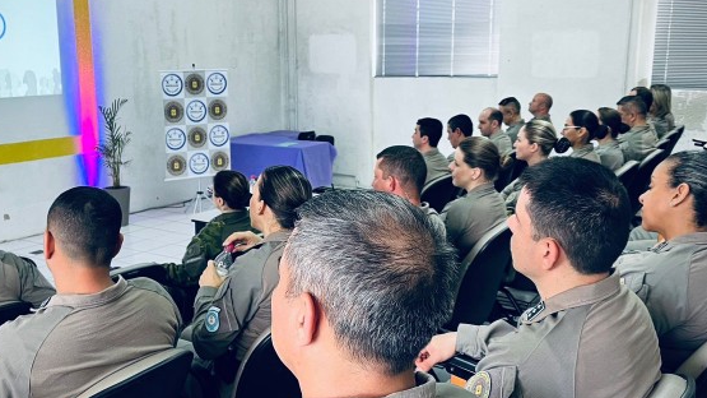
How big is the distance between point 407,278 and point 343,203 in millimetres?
146

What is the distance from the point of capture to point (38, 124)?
6.61 m

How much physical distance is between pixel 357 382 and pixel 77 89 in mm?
6733

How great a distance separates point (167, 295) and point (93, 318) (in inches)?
13.8

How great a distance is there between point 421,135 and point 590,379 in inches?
174

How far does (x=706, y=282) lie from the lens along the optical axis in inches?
81.4

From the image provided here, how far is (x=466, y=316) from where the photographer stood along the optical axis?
126 inches

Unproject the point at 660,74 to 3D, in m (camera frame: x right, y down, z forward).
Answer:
(3.16, -1.28, 7.26)

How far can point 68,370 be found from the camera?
1.68 meters

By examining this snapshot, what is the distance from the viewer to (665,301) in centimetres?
211

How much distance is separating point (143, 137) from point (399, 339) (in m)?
7.26

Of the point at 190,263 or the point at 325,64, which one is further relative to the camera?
the point at 325,64

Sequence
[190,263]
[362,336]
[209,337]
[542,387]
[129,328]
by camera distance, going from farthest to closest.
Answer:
[190,263]
[209,337]
[129,328]
[542,387]
[362,336]

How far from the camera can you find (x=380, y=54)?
8.94 metres

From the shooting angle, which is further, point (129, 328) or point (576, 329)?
point (129, 328)

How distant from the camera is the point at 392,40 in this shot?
8832mm

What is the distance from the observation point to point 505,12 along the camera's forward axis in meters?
7.88

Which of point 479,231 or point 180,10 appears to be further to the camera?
point 180,10

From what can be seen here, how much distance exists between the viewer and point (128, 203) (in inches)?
279

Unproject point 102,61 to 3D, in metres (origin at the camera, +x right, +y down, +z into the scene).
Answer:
(-2.64, -1.44, 7.19)

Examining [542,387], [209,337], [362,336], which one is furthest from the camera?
[209,337]

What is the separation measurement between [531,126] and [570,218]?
3.44 m

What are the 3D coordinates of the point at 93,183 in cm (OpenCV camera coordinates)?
(-275, -17, 721)
